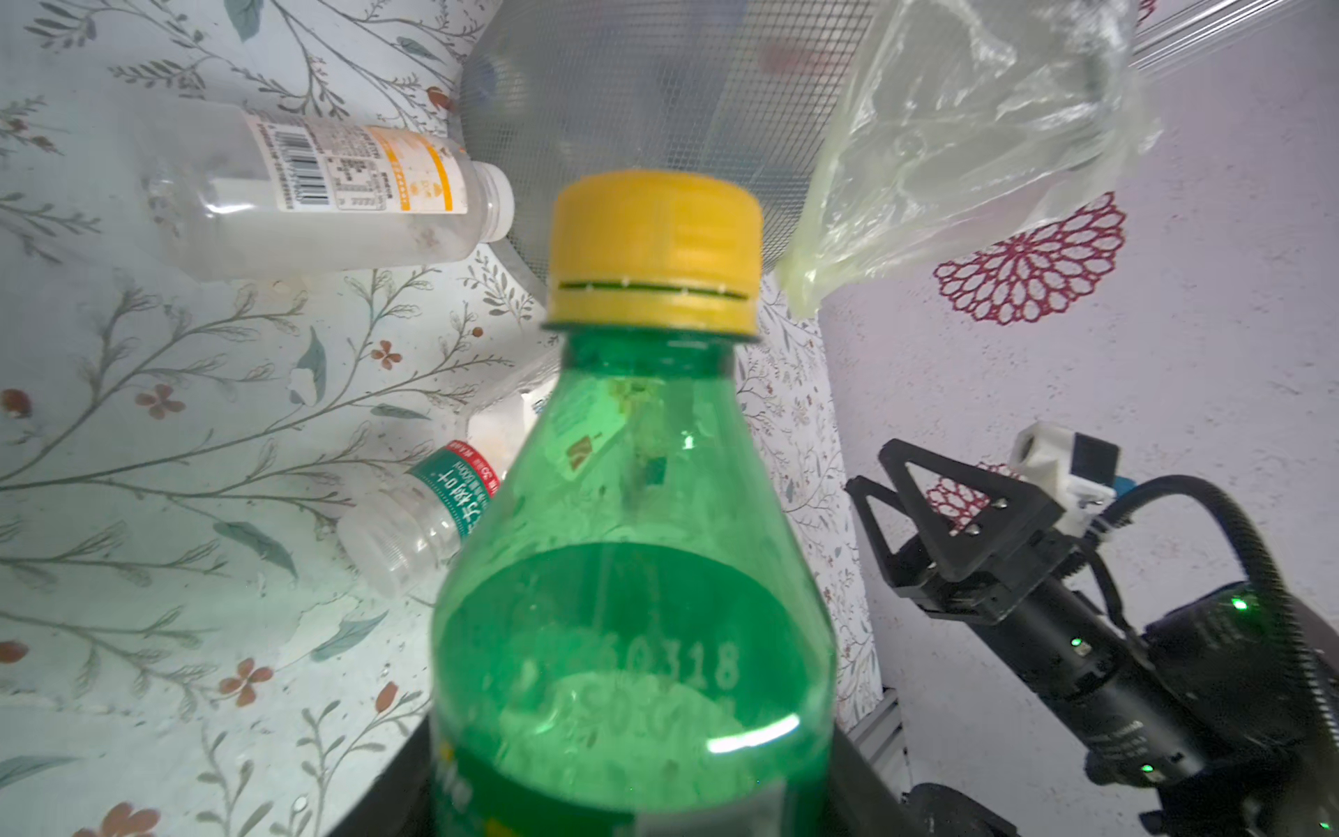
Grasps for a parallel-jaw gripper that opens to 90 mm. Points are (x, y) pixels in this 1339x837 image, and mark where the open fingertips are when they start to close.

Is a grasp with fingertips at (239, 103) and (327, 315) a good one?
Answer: Yes

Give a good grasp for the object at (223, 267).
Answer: [[327, 111], [421, 304]]

